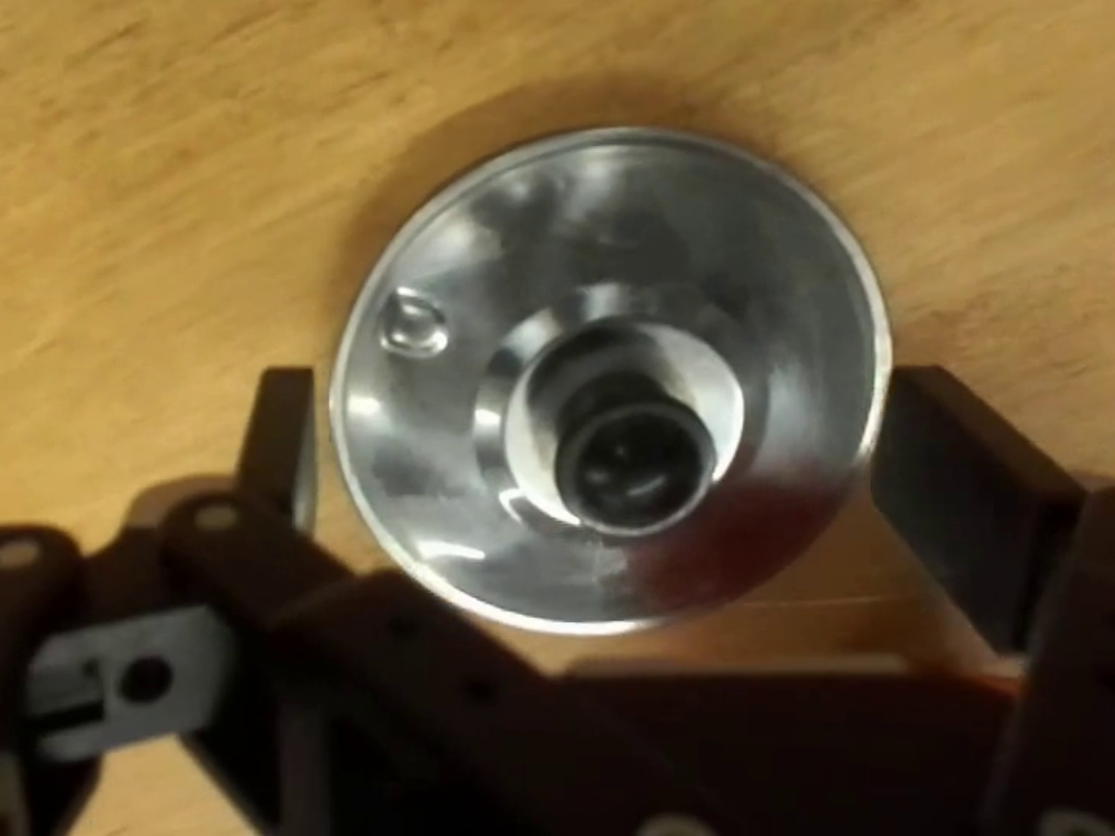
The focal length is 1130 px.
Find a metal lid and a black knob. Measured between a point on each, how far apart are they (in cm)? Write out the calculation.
Metal lid: at (605, 395), depth ≈ 16.8 cm
Black knob: at (631, 461), depth ≈ 16.8 cm
Difference in the image plane ≈ 1.1 cm
Depth difference = 16.8 - 16.8 = 0.0 cm
Total distance = √(difference in the image plane² + depth difference²) = √(1.1² + 0.0²) = 1.1 cm
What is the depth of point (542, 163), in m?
0.168
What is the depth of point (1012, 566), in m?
0.128
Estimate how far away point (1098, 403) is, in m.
0.197
